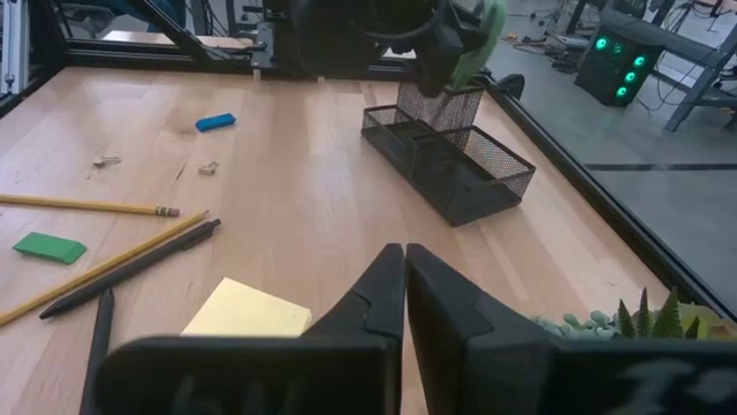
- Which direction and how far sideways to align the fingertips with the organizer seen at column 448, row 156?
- Around 3.6 in to the right.
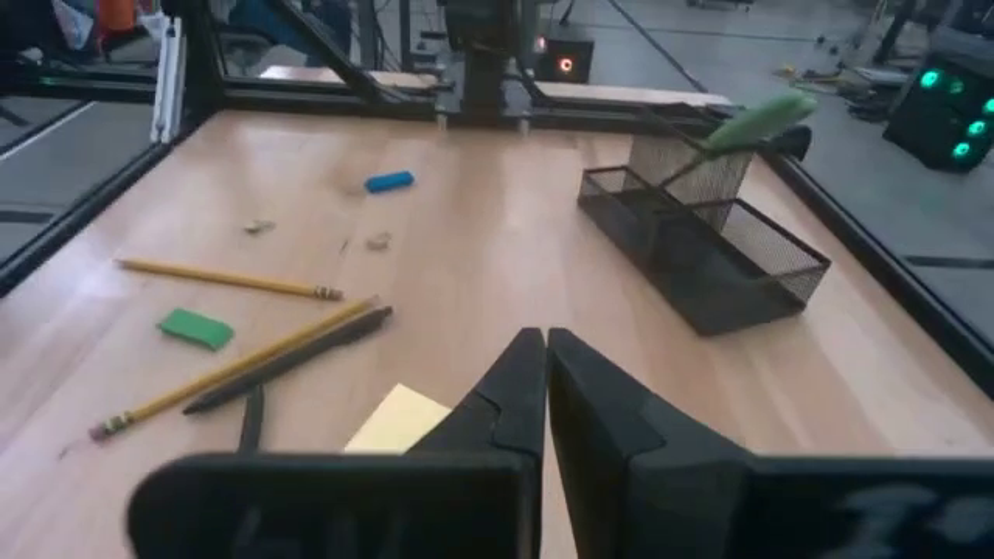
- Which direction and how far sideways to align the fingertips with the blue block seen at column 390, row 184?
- Around 4.8 in to the left.
